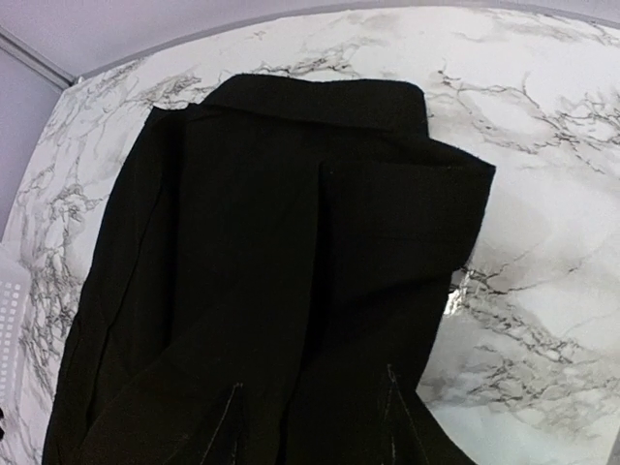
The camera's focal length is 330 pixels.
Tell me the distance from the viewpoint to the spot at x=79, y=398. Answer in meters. 0.208m
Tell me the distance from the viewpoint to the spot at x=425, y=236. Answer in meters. 0.121m
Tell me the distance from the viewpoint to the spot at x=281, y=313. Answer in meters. 0.143m
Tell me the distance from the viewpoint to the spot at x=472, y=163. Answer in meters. 0.121m
